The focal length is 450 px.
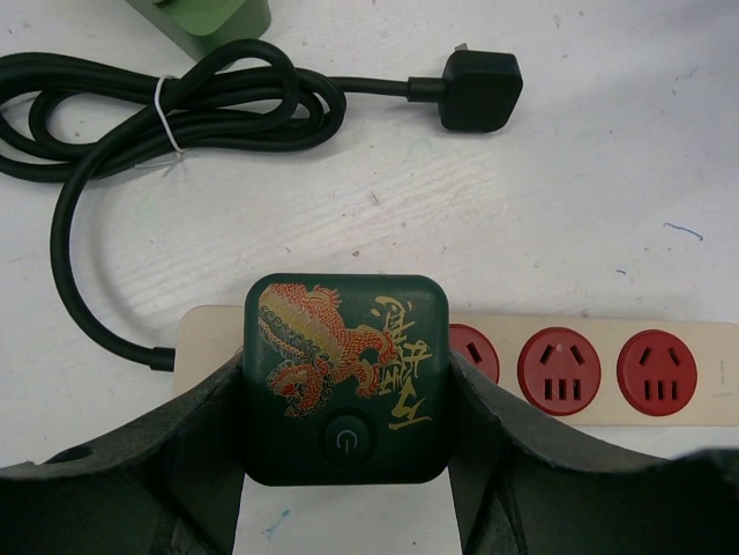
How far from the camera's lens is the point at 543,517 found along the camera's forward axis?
64mm

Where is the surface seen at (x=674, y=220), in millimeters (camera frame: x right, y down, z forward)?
(163, -33, 244)

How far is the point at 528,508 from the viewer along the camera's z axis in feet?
0.23

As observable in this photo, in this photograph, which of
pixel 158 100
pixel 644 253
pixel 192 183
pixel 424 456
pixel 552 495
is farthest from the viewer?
pixel 644 253

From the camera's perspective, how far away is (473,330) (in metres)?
0.18

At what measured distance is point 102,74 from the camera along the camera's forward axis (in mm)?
198

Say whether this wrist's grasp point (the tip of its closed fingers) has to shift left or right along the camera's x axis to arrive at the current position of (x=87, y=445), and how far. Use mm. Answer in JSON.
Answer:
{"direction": "left", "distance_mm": 43}

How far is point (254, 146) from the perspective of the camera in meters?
0.21

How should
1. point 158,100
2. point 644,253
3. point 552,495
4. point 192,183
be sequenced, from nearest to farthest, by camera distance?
point 552,495 < point 158,100 < point 192,183 < point 644,253

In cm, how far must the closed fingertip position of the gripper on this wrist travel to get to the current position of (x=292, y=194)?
10.5

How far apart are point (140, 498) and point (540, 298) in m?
0.20

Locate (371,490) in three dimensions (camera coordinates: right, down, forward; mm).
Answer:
(-3, 100, 215)

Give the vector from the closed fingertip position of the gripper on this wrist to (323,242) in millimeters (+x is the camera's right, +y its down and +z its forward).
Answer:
(-18, -44, 73)

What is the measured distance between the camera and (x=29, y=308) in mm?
204

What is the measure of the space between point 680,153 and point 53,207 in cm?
32.5

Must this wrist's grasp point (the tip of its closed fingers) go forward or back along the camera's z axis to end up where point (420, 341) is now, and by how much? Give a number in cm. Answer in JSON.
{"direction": "back", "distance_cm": 3.0}

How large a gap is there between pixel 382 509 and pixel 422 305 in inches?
5.51

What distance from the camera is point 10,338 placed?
0.662ft

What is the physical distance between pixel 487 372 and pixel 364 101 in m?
0.15

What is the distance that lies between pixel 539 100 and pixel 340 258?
0.14 metres

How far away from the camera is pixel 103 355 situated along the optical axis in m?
0.21

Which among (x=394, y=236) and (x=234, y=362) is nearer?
(x=234, y=362)

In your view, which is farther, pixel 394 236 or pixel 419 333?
pixel 394 236

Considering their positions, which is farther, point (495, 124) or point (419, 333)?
point (495, 124)

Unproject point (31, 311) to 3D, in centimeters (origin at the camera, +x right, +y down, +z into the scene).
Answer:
(-15.8, 1.4, 20.4)

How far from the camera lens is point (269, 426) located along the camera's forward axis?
11.3cm

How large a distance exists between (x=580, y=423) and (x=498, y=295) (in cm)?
7.1
